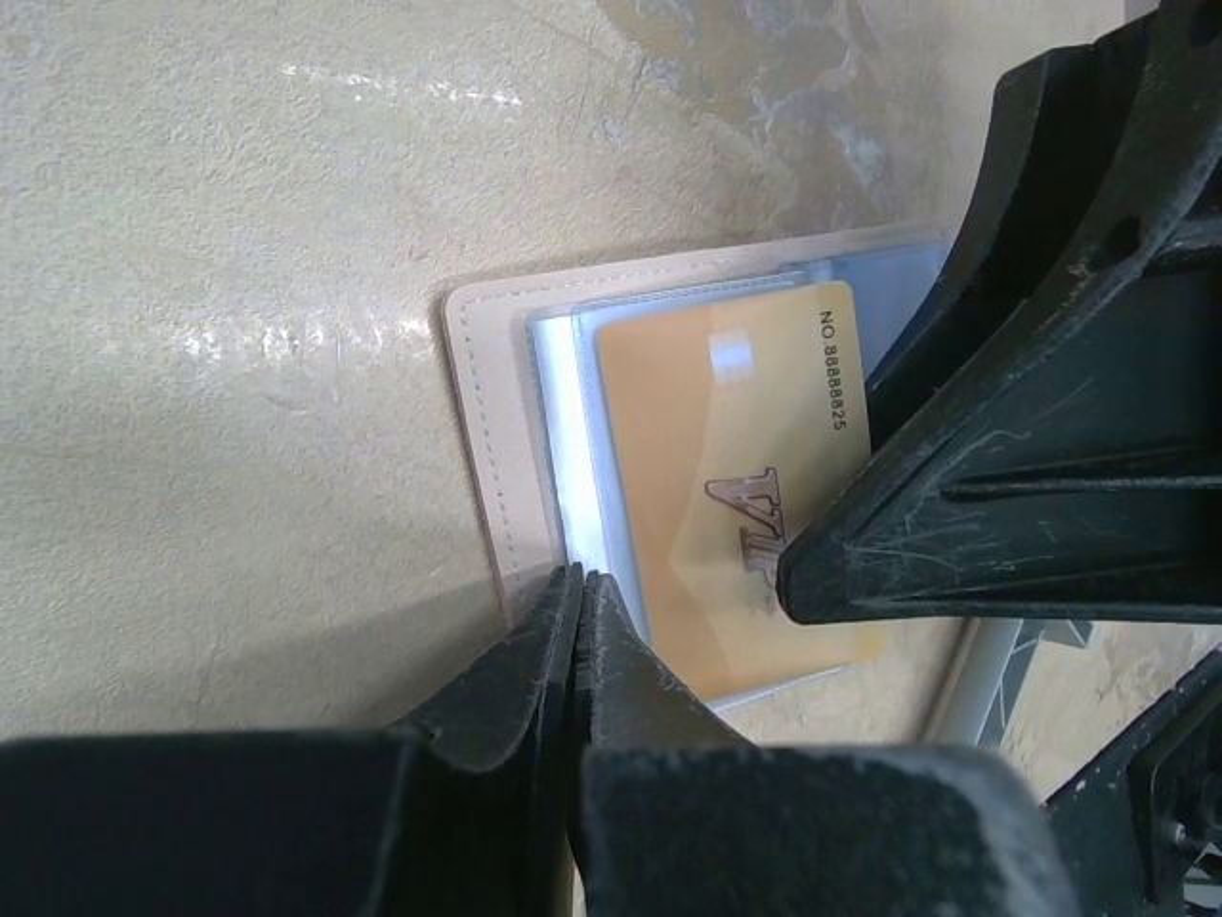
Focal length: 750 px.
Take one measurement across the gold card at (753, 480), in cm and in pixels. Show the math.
Actual size ≈ 8.4 cm
Opposite edges: (720, 302), (790, 678)
Apparent size = √((790 − 720)² + (678 − 302)²) = 382 px
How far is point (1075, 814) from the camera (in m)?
0.305
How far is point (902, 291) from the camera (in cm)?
19.6
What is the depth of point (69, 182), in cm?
10.3
